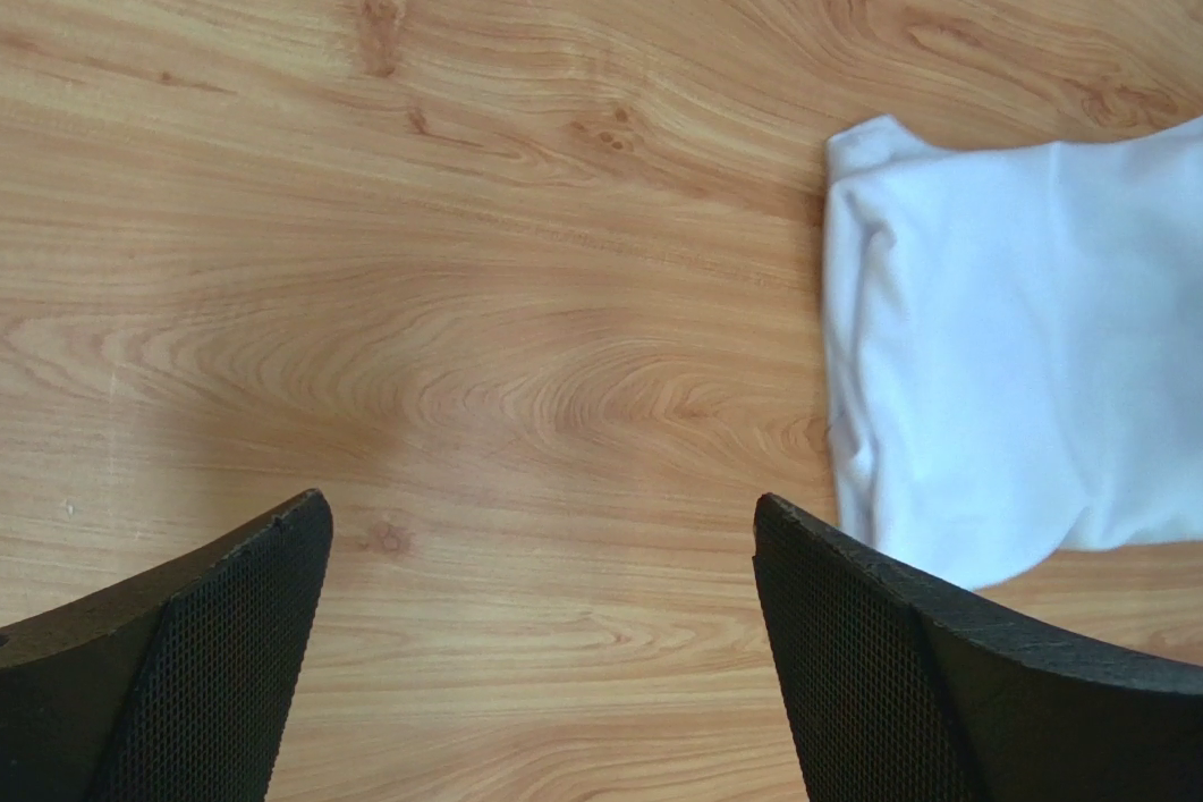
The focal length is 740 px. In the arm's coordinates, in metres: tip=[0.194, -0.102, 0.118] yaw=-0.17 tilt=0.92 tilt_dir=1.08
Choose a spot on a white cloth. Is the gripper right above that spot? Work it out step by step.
White cloth: at (1040, 276)
Where the gripper would land: (417, 463)
Error right in the image ≈ 0.310 m
Error up in the image ≈ 0.086 m
Image right, in the arm's axes = (cos(yaw), sin(yaw)) = (cos(-0.17), sin(-0.17)) = (0.986, -0.169)
Image up, in the arm's axes = (-sin(yaw), cos(yaw)) = (0.169, 0.986)
Move = error right × image right + error up × image up = 0.310 × (0.986, -0.169) + 0.086 × (0.169, 0.986) = (0.320, 0.032) m
New position = tip + move = (0.194, -0.102) + (0.320, 0.032) = (0.514, -0.070) m
Length of the move = √(0.320² + 0.032²) = 0.322 m
Lined up (within 0.02 m)? 0.322 ≥ 0.02, so no
